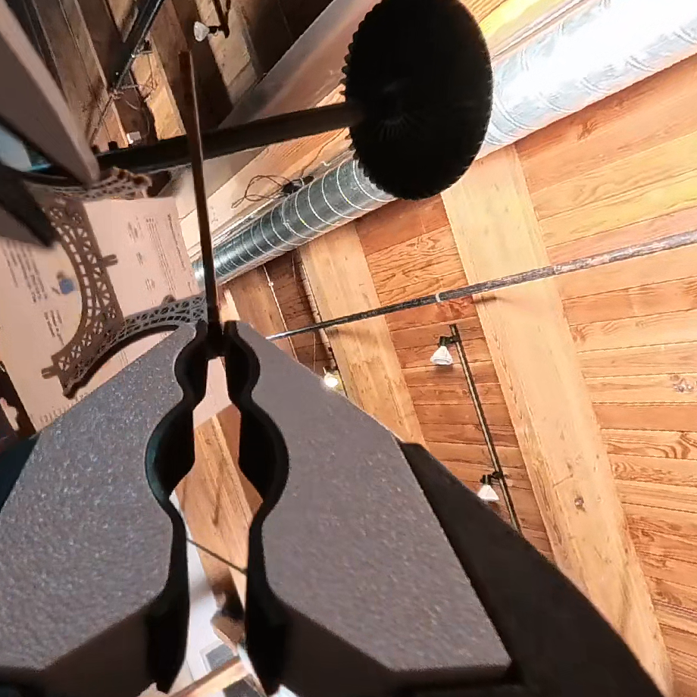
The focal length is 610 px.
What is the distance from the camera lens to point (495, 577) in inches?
3.06

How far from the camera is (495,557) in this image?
0.080 m

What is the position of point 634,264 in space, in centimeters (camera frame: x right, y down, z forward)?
(110.5, -32.5, 283.6)

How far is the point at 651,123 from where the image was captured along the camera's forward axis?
2.621 metres

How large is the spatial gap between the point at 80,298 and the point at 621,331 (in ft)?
9.051

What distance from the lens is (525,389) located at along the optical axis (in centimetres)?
298.0

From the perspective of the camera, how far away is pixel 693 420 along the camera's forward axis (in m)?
2.863

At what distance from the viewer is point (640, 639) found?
127.82 inches

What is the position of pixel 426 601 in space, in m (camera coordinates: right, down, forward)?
(0.008, 0.030, 0.072)

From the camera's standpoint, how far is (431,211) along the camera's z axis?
3.541 metres

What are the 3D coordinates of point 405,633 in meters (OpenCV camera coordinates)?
(0.005, 0.032, 0.068)

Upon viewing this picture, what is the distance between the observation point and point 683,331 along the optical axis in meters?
2.780

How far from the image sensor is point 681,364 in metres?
2.827
